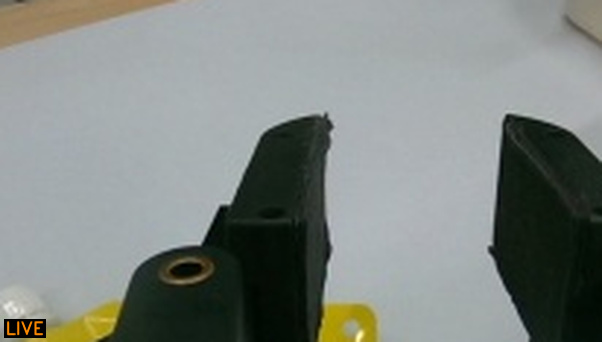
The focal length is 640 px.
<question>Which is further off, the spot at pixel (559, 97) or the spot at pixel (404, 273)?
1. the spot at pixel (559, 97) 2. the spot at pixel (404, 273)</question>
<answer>1. the spot at pixel (559, 97)</answer>
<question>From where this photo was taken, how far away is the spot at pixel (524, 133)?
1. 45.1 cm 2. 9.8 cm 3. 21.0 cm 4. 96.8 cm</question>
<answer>2. 9.8 cm</answer>
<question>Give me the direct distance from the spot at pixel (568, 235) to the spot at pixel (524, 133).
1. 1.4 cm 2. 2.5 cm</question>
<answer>2. 2.5 cm</answer>
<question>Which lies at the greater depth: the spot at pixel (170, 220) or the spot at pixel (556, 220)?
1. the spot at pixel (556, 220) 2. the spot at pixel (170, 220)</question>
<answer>2. the spot at pixel (170, 220)</answer>
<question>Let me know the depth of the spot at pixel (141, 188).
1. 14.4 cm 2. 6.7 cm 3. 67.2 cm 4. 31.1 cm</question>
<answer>4. 31.1 cm</answer>
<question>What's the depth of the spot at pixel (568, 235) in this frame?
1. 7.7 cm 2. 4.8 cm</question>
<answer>1. 7.7 cm</answer>
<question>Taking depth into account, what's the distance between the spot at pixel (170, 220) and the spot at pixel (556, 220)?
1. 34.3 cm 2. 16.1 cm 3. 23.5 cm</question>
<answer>3. 23.5 cm</answer>
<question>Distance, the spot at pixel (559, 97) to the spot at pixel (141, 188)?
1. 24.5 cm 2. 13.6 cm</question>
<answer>1. 24.5 cm</answer>
